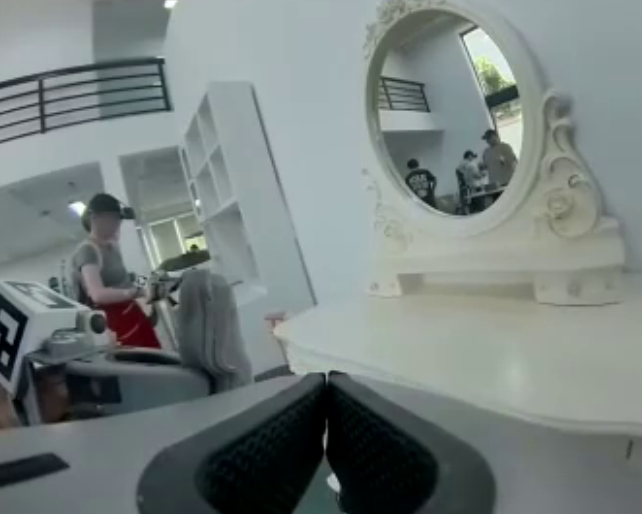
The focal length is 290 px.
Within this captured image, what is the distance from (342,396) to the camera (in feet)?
0.325

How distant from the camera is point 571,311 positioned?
17.68 inches

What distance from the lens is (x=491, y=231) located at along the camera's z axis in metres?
0.653

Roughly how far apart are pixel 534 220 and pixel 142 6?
5231 mm

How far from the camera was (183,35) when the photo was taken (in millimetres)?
2085

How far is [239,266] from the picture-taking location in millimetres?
1901

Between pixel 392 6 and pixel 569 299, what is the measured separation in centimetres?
81.0

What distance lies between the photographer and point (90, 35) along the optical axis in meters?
2.565

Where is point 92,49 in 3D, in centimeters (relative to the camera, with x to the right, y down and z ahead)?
(-294.6, -251.6, 260.0)

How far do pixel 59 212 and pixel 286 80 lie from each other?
3.984m

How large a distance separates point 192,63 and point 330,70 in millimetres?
1836

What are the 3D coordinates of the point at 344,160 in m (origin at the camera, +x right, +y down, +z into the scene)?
(0.085, -0.357, 1.036)

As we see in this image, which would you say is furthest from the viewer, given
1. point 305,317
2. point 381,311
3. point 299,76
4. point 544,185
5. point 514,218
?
point 299,76

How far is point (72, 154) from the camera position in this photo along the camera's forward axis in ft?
8.083

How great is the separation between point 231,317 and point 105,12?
5.137m

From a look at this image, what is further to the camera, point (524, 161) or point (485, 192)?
point (485, 192)

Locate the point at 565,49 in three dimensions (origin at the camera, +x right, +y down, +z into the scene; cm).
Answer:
(48.6, -39.7, 38.4)

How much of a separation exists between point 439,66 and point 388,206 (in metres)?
0.431

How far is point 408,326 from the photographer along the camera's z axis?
0.660 meters

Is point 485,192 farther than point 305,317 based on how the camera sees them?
No

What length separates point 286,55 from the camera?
3.539ft

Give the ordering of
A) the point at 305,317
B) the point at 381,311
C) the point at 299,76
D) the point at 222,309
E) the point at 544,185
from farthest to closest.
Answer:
the point at 299,76 > the point at 305,317 > the point at 381,311 > the point at 544,185 > the point at 222,309

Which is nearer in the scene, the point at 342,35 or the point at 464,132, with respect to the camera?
the point at 464,132
